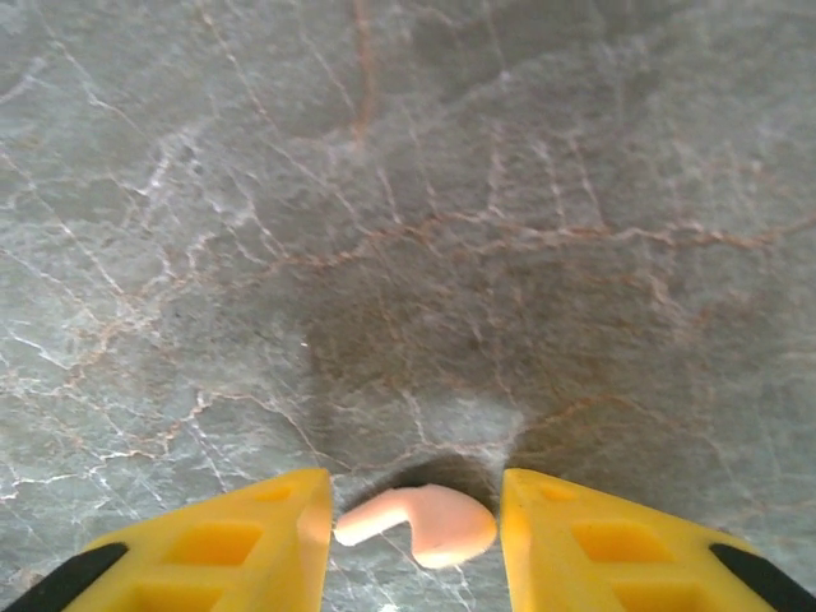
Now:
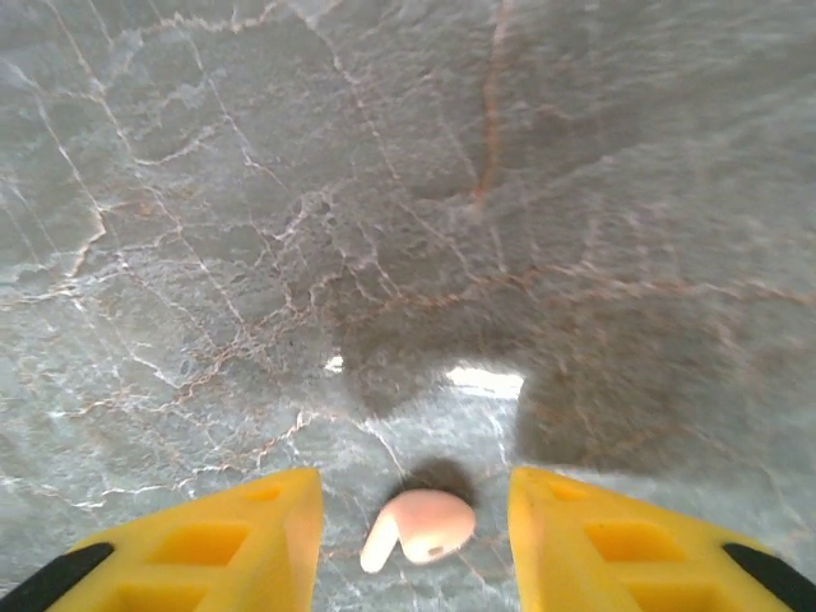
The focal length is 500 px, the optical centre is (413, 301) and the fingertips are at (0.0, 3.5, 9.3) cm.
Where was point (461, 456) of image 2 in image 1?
[377, 436]
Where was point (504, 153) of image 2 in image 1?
[383, 75]
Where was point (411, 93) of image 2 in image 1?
[264, 2]
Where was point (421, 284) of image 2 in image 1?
[308, 241]
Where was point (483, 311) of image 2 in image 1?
[381, 270]
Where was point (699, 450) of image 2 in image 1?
[636, 423]
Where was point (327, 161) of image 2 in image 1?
[181, 95]
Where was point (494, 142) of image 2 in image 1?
[369, 60]
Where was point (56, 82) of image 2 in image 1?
out of view
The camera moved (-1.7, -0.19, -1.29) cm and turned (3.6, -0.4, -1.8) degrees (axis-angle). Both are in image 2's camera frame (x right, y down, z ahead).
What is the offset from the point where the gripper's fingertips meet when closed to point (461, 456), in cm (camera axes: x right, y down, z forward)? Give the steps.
Same point in image 1: (377, 436)
Lens distortion: small
With the camera's turn undone = (377, 436) rotated by (-3.6, 0.4, 1.8) degrees = (375, 469)
Shift in x = 375 - 461 = -86 px
Pixels from centre = 375 - 413 = -38 px
Depth = (focal length · move right - pixels from centre · move ahead) / shift = (500 · (-1.7) - (-38) · (-1.29)) / (-86) = (-850 - 49.02) / (-86) = -899.02 / (-86) = 10.5 cm
Right of the camera = (x - centre x) · depth / focal length = (461 - 413) · 10.5 / 500 = 1.0 cm
Down from the camera = (y - centre y) · depth / focal length = (456 - 301) · 10.5 / 500 = 3.3 cm
Offset = (right, down, depth) - fingertips = (1.0, 3.3, 10.5) - (0.0, 3.5, 9.3) = (1.0, -0.2, 1.2) cm
Between the fingers? maybe
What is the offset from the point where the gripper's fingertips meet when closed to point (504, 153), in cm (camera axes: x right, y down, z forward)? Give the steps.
Same point in image 1: (383, 75)
Lens distortion: small
With the camera's turn undone = (383, 75) rotated by (-3.6, 0.4, 1.8) degrees = (394, 111)
Shift in x = 394 - 504 = -110 px
Pixels from centre = 394 - 413 = -19 px
Depth = (focal length · move right - pixels from centre · move ahead) / shift = (500 · (-1.7) - (-19) · (-1.29)) / (-110) = (-850 - 24.51) / (-110) = -874.51 / (-110) = 8.0 cm
Right of the camera = (x - centre x) · depth / focal length = (504 - 413) · 8.0 / 500 = 1.5 cm
Down from the camera = (y - centre y) · depth / focal length = (153 - 301) · 8.0 / 500 = -2.4 cm
Offset = (right, down, depth) - fingertips = (1.5, -2.4, 8.0) - (0.0, 3.5, 9.3) = (1.5, -5.9, -1.3) cm
Between the fingers? no
